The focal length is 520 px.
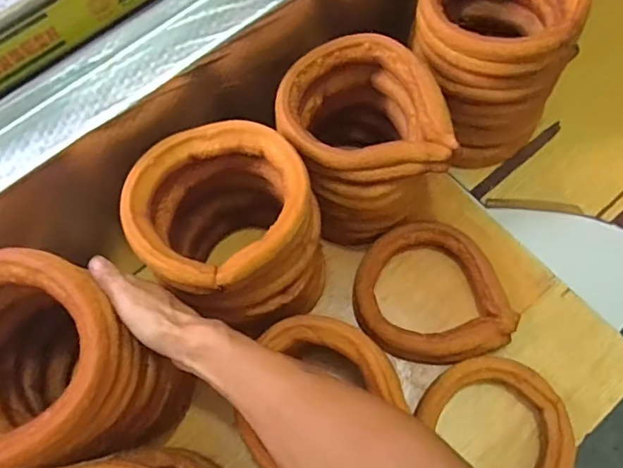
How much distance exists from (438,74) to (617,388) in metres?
0.48

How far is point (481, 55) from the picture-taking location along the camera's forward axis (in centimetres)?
62.1

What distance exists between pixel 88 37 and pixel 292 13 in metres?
0.22

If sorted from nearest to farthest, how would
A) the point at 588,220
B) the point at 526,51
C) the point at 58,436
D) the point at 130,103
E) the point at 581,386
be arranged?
the point at 58,436, the point at 130,103, the point at 526,51, the point at 581,386, the point at 588,220

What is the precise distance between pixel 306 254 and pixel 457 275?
28.0cm

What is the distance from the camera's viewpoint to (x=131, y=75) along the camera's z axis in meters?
0.55

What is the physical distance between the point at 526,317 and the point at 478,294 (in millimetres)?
83

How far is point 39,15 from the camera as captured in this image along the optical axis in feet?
1.60

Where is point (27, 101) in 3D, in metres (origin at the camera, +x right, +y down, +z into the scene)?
(-0.288, -0.134, 0.532)

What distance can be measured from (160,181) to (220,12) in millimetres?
197

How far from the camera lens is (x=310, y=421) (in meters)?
0.36

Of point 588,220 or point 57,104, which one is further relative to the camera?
point 588,220

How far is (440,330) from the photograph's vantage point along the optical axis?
70.9cm

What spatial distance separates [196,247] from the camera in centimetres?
74.6

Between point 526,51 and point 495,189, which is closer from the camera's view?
point 526,51

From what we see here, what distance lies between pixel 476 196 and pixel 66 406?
629 millimetres

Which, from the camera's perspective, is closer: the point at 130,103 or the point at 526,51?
the point at 130,103

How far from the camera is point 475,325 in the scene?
0.68 m

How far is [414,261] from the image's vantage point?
787mm

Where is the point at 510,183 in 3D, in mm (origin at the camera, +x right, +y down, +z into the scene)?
(312, -79, 822)

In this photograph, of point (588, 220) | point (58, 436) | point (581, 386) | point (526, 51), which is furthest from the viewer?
point (588, 220)

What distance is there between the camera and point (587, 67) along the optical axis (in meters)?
0.89

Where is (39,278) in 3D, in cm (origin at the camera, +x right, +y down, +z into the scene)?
(-24.0, 3.9, 46.4)
